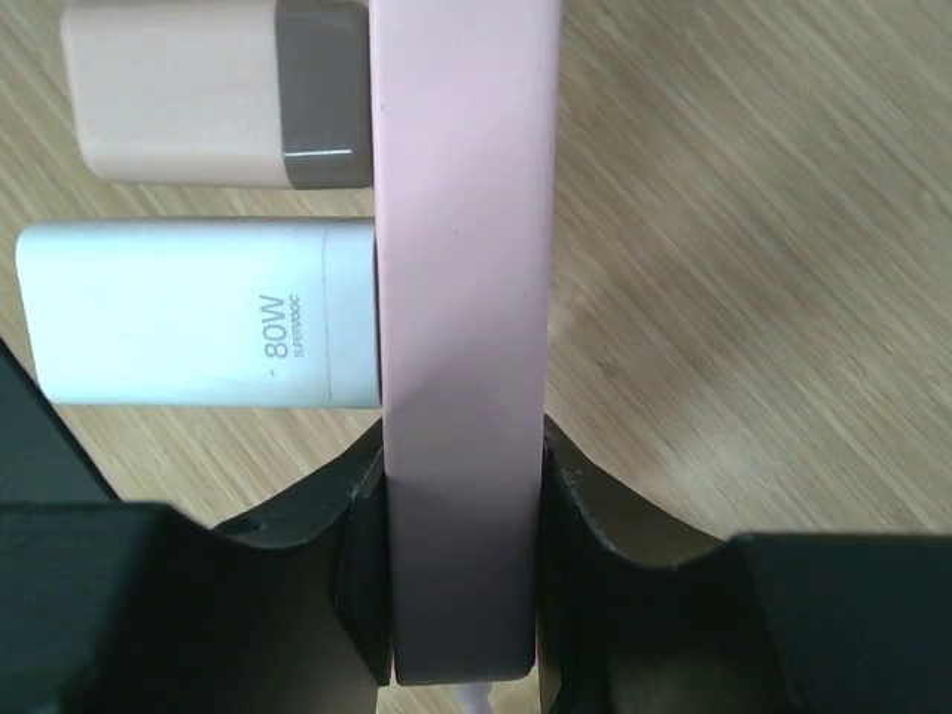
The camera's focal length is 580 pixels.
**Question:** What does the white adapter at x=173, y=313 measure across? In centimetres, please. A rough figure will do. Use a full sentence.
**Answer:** To fit around the white adapter at x=173, y=313, the fingers should spread 3 centimetres.

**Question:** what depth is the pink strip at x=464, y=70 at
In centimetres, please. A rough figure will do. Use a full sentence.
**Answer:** The pink strip at x=464, y=70 is at a depth of 8 centimetres.

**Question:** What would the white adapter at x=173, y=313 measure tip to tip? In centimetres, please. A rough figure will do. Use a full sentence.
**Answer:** In the real world, the longest dimension of the white adapter at x=173, y=313 is about 6 centimetres.

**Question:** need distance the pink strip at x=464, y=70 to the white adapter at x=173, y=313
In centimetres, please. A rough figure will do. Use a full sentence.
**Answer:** Taking depth into account, the pink strip at x=464, y=70 and the white adapter at x=173, y=313 are 6 centimetres apart.

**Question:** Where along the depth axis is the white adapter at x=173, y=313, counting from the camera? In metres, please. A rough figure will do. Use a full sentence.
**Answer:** The range from the camera to the white adapter at x=173, y=313 is 0.09 metres.

